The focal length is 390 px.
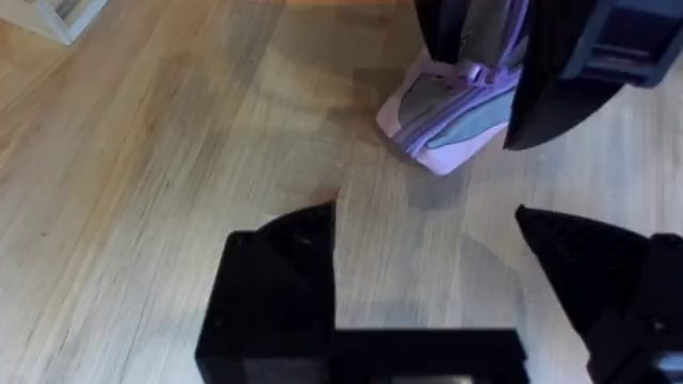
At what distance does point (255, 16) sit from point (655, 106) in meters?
0.347

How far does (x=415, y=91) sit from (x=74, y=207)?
9.52 inches

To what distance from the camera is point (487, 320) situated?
259mm

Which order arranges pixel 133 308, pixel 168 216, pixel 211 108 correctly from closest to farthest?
pixel 133 308 < pixel 168 216 < pixel 211 108

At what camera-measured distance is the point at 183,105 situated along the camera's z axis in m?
0.295

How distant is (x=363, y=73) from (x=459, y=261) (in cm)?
16.6

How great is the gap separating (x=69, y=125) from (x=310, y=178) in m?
0.179

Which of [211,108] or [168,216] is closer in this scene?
[168,216]

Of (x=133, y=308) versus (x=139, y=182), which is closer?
(x=133, y=308)

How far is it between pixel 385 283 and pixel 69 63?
0.954 feet

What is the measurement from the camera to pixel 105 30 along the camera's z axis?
1.025 feet

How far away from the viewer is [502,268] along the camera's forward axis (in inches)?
10.68

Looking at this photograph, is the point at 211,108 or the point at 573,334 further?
the point at 211,108

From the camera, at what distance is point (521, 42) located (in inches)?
8.49

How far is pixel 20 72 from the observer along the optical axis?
0.966 feet

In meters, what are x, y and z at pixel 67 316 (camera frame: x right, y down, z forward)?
(-0.168, 0.074, 0.241)

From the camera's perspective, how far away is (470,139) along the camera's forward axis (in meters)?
0.266

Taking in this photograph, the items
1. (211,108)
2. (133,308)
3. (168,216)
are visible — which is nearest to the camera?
(133,308)

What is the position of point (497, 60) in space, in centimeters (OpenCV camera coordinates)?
(9.0, -7.7, 21.9)

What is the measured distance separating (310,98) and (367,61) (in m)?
0.060

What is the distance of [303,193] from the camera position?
0.278 m

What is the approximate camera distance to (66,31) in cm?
29.7

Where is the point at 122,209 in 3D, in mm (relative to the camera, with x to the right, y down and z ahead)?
(-148, 9, 266)
